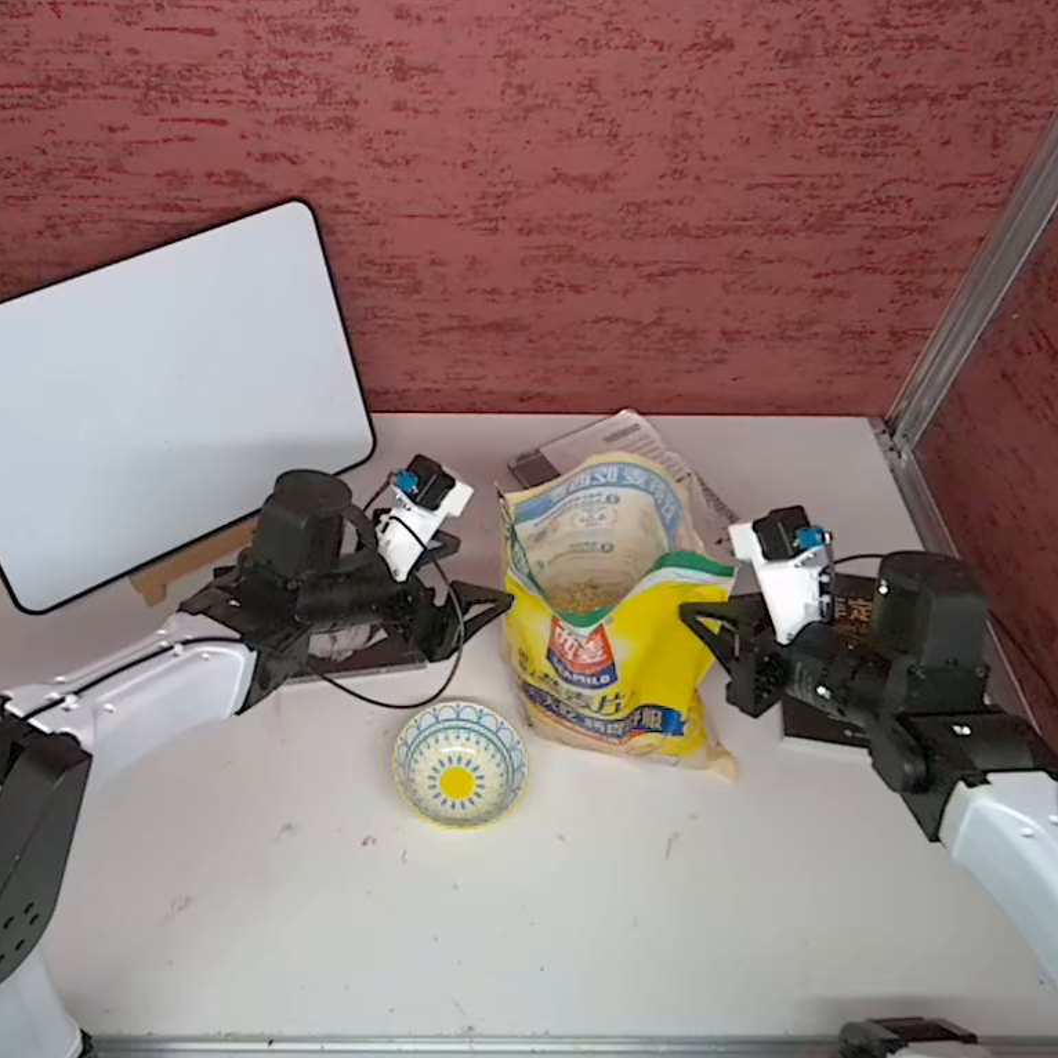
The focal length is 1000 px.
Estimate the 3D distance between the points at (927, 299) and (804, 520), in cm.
58.9
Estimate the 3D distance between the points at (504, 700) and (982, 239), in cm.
71.2
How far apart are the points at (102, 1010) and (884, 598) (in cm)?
67.1
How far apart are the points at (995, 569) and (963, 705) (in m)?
0.586
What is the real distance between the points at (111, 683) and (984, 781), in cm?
49.2
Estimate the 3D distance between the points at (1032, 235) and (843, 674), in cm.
64.4
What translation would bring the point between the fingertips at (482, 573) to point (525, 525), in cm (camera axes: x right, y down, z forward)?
3.5, -4.1, -0.8
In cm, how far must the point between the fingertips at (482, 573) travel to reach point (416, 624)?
10.6
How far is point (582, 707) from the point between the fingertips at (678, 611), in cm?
11.6
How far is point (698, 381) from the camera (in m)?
1.232
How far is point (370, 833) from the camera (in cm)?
90.0
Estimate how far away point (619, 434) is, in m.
1.207
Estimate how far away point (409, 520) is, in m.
0.755
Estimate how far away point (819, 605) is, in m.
0.707
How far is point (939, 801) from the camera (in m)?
0.578
